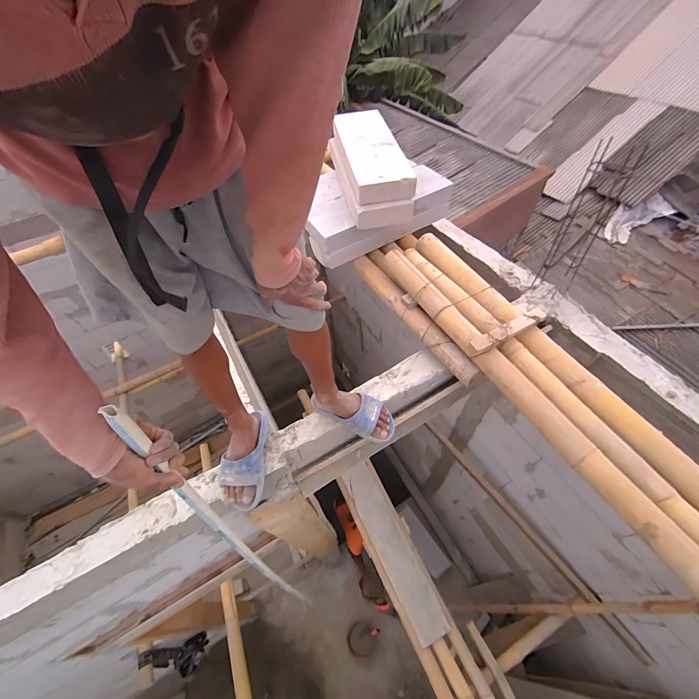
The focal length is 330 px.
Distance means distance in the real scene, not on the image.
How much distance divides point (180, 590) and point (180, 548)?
40.0cm

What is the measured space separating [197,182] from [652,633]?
236.9 cm

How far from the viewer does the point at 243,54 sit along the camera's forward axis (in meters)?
0.23

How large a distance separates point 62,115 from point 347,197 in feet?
3.58

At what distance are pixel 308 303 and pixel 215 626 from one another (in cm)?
246.2

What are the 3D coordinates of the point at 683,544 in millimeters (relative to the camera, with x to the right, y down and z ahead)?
(667, 389, 683)

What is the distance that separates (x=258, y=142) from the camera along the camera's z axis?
0.30 metres

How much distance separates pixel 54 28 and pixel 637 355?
4.654 feet

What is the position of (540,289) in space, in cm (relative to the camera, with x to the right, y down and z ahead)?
(71.1, -22.6, 123.9)

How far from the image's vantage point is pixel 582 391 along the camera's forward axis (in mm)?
875

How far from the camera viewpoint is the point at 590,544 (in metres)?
1.57

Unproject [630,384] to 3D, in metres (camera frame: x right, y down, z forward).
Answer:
(0.884, 0.111, 1.063)

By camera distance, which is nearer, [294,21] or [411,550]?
[294,21]

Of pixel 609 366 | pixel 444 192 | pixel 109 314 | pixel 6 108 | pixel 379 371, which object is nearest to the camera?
pixel 6 108

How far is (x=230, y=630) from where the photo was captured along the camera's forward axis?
160.1 centimetres

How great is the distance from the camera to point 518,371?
90.2 cm

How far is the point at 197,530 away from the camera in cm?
93.4

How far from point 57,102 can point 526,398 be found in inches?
38.14

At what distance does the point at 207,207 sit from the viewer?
0.47 metres

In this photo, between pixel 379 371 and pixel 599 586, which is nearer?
pixel 599 586

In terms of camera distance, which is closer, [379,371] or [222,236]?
[222,236]

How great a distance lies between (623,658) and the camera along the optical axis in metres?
1.67

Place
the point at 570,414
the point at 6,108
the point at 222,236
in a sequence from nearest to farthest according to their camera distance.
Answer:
the point at 6,108 → the point at 222,236 → the point at 570,414
